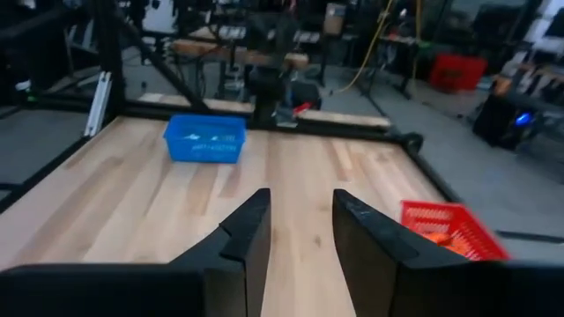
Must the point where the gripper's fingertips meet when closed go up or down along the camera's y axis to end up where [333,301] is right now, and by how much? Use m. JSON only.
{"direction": "down", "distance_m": 0.155}

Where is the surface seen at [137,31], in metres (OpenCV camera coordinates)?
(-0.314, -0.276, 0.629)

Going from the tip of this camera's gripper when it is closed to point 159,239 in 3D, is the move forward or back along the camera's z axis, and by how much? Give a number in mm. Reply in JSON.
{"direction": "forward", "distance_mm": 283}

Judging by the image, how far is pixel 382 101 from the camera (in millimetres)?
3894

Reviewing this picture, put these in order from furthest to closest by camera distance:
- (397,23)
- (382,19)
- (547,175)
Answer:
1. (397,23)
2. (382,19)
3. (547,175)

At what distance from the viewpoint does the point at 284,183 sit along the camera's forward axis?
544 mm

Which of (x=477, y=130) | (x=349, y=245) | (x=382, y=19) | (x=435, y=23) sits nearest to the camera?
(x=349, y=245)

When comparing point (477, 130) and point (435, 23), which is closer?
point (477, 130)

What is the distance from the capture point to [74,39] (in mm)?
2883

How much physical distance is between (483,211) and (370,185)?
1.882 metres

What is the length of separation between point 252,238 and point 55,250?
407 mm

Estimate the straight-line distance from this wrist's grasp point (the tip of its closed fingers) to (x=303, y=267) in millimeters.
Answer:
303

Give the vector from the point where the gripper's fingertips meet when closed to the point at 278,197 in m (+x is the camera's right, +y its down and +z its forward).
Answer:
(-0.014, 0.053, 0.397)

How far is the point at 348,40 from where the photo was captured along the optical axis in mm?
4164

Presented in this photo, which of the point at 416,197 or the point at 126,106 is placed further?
the point at 126,106

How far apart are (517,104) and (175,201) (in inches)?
137.30

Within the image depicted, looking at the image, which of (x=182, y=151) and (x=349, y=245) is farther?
(x=182, y=151)

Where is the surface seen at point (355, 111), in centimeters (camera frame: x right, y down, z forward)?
(89.1, -53.5, 338.8)

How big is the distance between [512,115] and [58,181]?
3603mm

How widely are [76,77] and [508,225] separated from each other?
4273 mm

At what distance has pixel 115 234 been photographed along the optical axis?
1.274 ft

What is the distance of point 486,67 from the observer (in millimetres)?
4740

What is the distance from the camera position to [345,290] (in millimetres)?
360

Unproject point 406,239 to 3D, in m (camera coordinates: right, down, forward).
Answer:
(0.030, 0.020, 0.068)

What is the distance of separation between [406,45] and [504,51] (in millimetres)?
1834

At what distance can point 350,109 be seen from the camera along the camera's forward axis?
343.2 cm

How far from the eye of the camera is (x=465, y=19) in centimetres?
446.4
